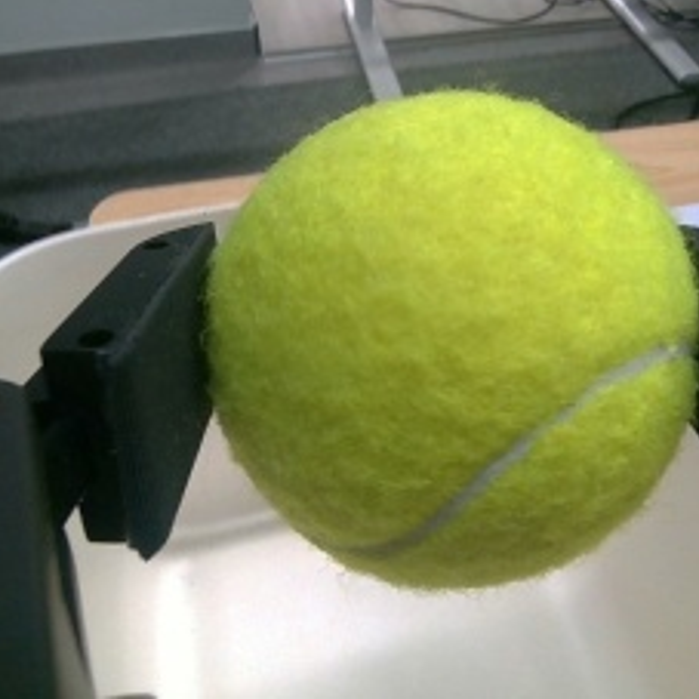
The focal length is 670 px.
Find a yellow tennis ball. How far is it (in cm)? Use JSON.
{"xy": [451, 334], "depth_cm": 7.5}
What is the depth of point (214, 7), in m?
1.566
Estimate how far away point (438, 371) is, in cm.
7.6
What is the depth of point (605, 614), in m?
0.243
